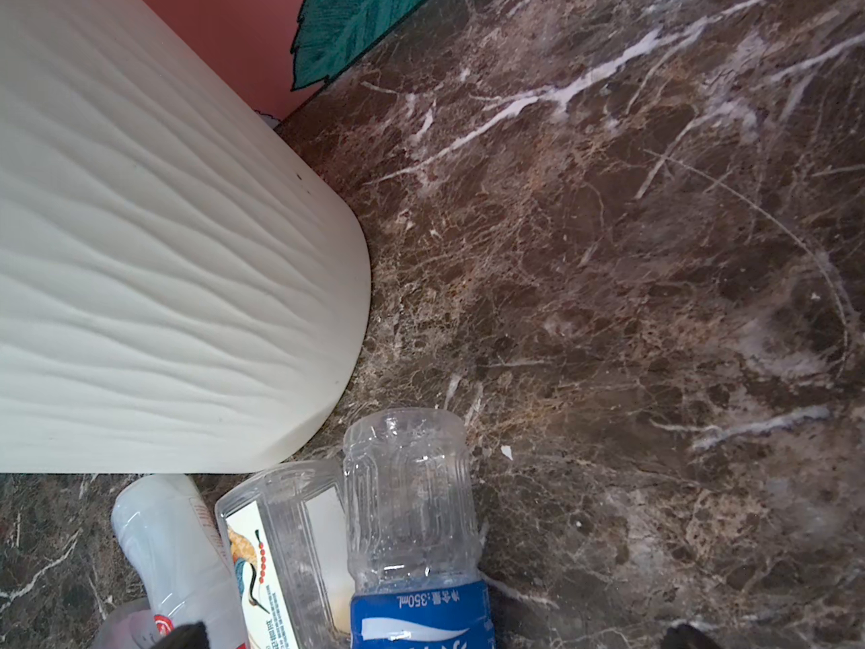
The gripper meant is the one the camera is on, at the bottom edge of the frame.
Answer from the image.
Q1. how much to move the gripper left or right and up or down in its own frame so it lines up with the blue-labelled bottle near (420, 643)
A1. Left: 0.2 inches, then down: 2.9 inches

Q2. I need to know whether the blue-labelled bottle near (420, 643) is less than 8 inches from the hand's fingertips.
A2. Yes

